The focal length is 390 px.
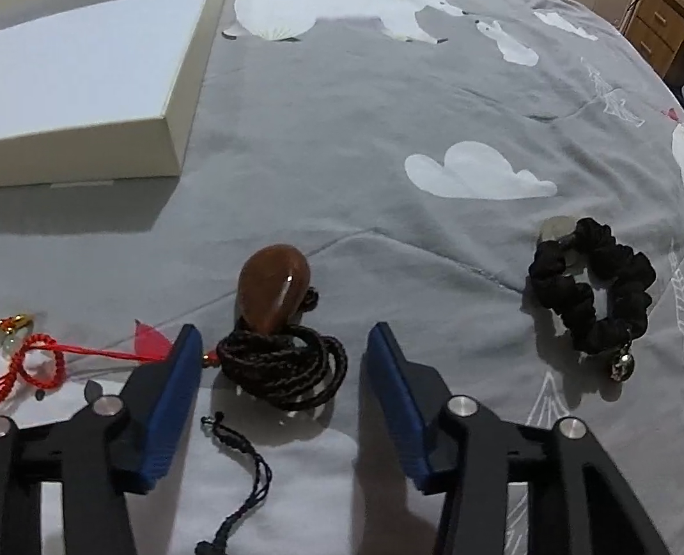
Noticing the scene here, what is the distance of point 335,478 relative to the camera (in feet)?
0.367

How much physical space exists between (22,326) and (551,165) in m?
0.257

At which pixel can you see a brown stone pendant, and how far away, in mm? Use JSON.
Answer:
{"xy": [273, 288], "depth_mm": 123}

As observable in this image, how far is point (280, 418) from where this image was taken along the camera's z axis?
0.118m

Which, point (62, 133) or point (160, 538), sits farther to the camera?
point (62, 133)

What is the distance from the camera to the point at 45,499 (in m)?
0.090

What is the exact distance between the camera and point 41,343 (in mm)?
103

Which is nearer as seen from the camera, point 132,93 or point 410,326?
point 410,326

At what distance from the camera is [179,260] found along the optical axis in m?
0.138

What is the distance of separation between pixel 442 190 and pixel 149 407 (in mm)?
141

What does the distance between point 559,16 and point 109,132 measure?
1.366 feet

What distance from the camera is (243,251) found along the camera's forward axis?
0.468ft

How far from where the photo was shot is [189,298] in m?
0.132

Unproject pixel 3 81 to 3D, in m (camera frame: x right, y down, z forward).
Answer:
(-0.241, -0.136, 0.177)

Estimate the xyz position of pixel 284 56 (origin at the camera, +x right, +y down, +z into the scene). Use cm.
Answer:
(-3.1, -12.8, 20.2)

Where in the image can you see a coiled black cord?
(282, 364)

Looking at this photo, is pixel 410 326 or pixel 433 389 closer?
pixel 433 389

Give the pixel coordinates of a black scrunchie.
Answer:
(595, 288)

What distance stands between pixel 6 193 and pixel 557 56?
382 mm

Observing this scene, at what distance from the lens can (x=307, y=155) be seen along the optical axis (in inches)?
6.58
